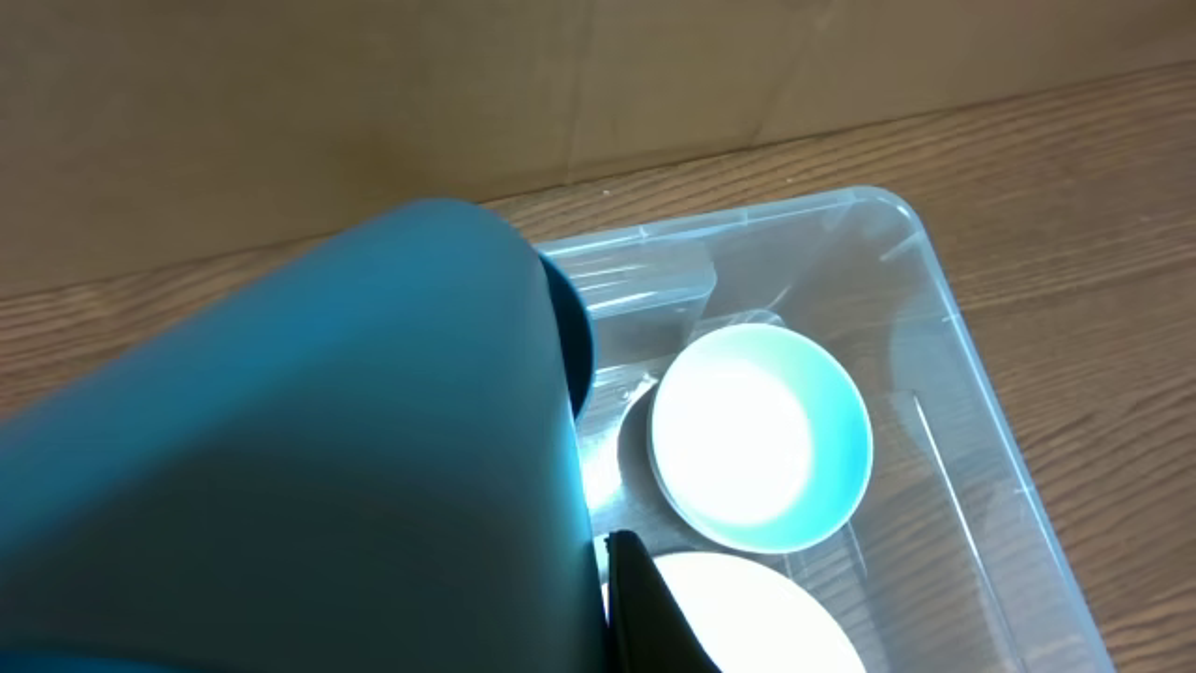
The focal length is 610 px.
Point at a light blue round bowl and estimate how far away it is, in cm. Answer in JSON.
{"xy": [761, 429], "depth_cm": 36.1}
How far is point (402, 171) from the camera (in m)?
0.354
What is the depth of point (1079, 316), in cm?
45.0
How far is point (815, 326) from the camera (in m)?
0.377
